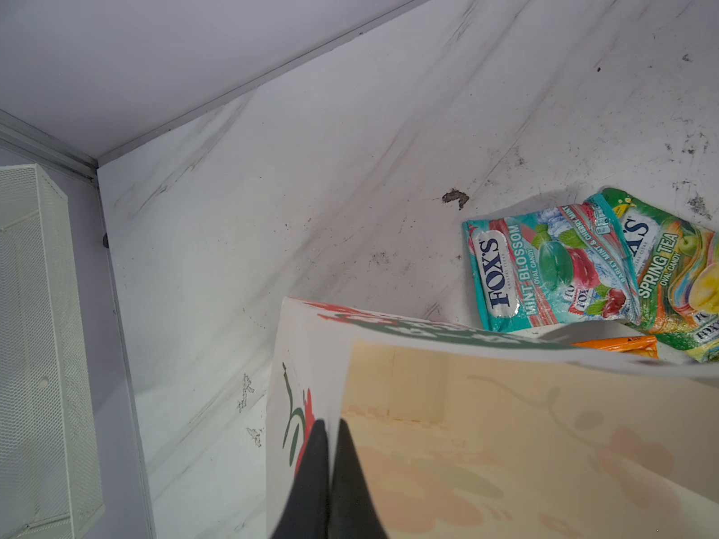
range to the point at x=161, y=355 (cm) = 43
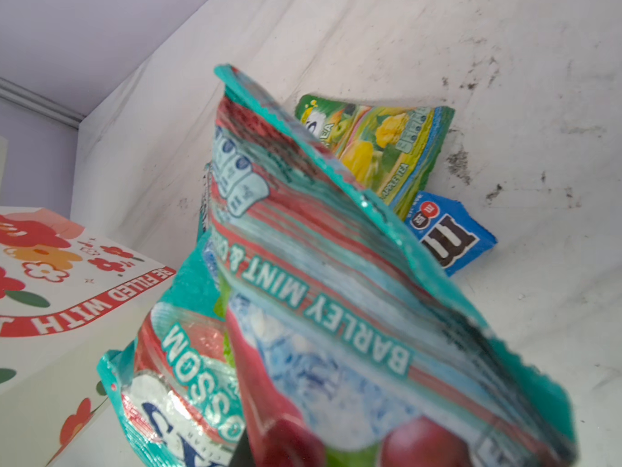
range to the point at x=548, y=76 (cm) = 22
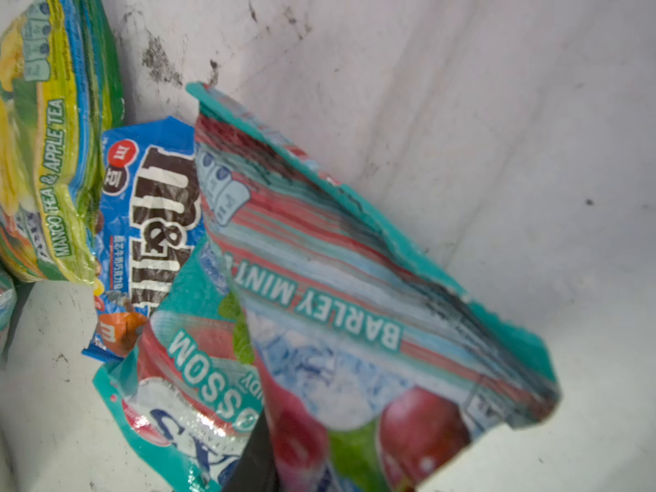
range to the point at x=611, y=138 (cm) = 8
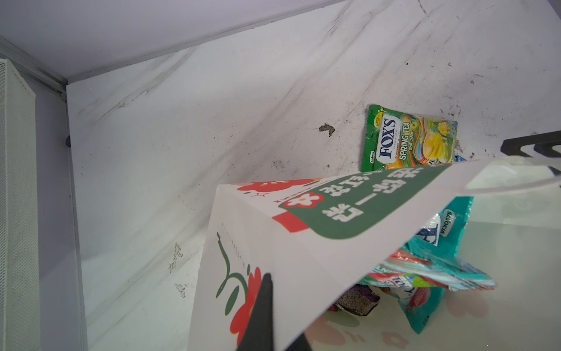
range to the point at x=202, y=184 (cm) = 39
